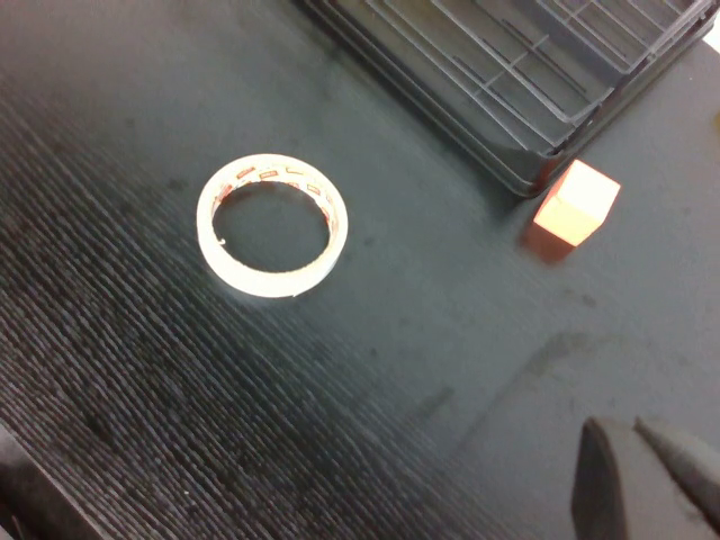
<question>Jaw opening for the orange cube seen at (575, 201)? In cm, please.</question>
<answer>~4.0 cm</answer>
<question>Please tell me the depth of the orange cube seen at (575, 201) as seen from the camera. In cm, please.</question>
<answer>~45.6 cm</answer>
